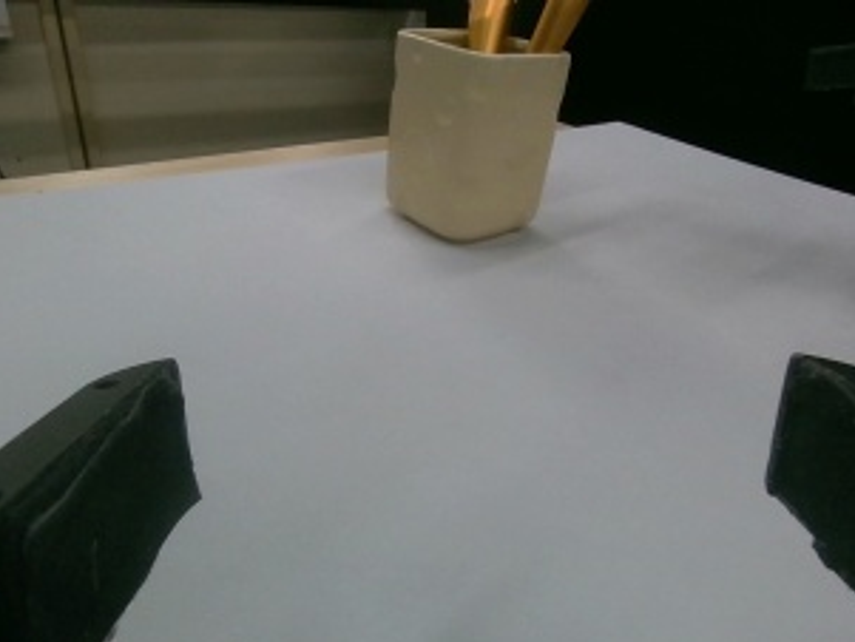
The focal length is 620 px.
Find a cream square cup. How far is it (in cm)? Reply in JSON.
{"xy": [472, 117], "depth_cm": 33.0}
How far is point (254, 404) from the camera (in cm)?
23.5
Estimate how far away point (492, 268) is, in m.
0.355
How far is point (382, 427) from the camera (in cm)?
23.2
